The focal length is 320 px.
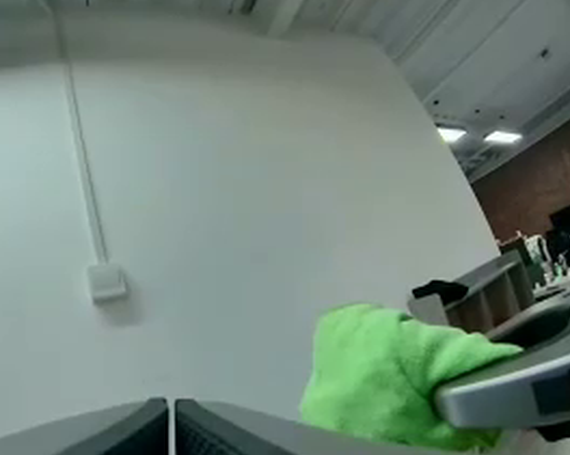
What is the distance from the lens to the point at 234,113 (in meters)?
1.154

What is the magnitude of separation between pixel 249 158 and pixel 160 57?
53.8cm

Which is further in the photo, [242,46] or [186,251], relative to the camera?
[242,46]

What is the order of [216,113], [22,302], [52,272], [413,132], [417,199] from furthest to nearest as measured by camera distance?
1. [413,132]
2. [417,199]
3. [216,113]
4. [52,272]
5. [22,302]

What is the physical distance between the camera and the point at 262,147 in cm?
114.4

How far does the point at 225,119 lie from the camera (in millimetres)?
1118

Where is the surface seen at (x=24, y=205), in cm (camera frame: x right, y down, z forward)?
(-65.4, -6.6, 65.6)

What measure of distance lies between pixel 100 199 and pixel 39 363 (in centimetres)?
45.6

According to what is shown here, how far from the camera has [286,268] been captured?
3.245 feet

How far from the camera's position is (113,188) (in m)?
0.805

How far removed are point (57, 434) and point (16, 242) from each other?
0.804 meters

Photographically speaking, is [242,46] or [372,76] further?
[372,76]

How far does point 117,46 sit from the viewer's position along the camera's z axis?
40.72 inches

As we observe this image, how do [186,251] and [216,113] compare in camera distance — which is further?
[216,113]

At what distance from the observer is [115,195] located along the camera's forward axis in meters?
0.801

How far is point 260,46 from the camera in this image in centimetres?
143.7

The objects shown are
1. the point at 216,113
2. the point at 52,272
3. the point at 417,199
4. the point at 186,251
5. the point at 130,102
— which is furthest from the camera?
the point at 417,199

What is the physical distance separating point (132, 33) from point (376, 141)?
1140mm

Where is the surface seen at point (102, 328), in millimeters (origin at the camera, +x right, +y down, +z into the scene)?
(-414, 242, 654)

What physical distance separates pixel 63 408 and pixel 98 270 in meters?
0.335

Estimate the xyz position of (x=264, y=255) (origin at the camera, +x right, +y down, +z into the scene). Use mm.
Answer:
(-58, 82, 968)

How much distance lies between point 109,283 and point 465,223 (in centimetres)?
164.5

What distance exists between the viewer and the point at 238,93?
1.212 meters
